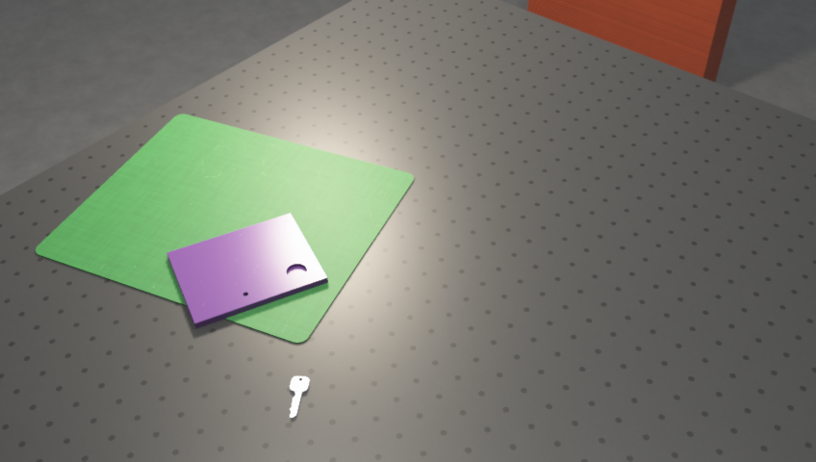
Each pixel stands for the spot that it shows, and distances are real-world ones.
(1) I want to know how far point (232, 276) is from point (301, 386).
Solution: 17.5 cm
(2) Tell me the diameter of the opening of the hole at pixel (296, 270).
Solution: 2.4 cm
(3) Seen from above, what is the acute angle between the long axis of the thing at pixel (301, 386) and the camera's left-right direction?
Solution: 84°
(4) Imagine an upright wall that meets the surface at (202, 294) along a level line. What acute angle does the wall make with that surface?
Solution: 90°
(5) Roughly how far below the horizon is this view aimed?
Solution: 43°
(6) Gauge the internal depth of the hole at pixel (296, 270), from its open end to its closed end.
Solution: 0.5 cm
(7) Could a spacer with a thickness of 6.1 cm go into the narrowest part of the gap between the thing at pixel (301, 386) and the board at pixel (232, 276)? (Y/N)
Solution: Y
